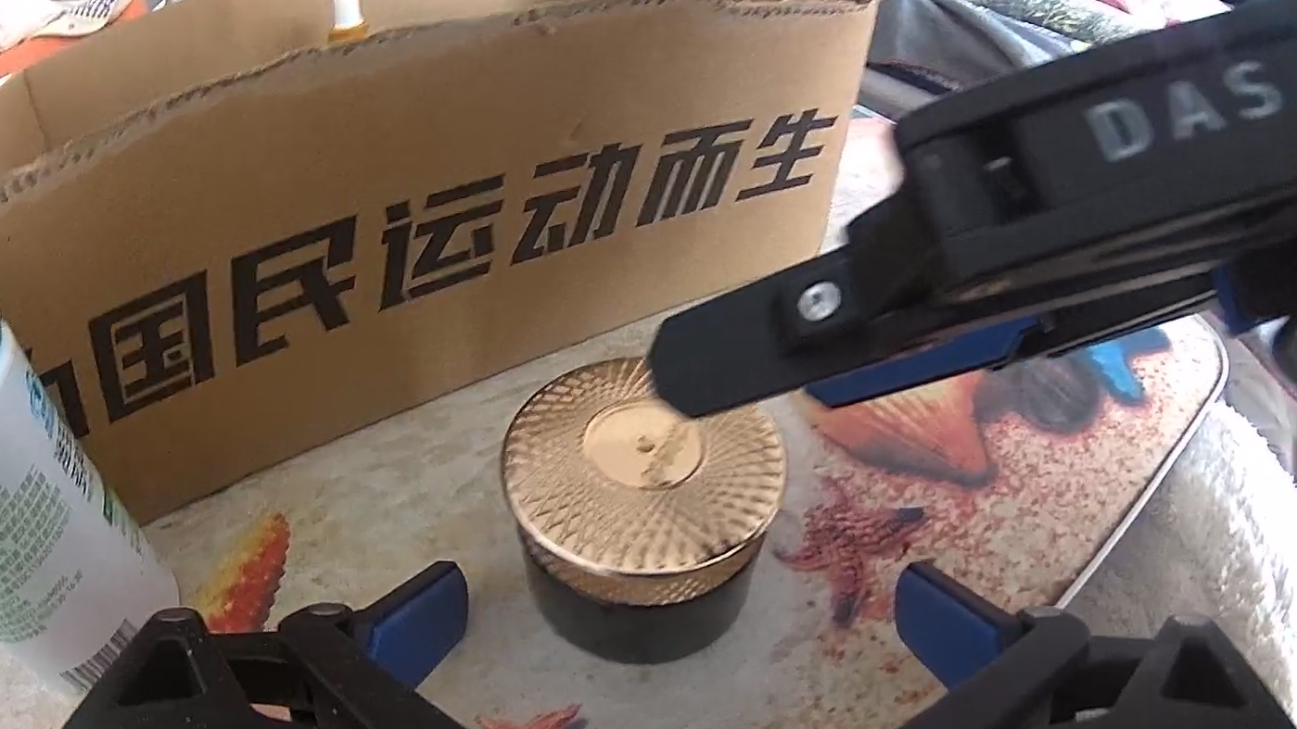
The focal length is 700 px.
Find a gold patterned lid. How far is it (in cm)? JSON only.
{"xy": [621, 484], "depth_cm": 13.5}
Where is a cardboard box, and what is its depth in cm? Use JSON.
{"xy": [240, 245], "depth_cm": 13.5}
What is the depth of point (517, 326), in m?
0.208
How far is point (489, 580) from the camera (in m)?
0.164
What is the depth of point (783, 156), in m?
0.223
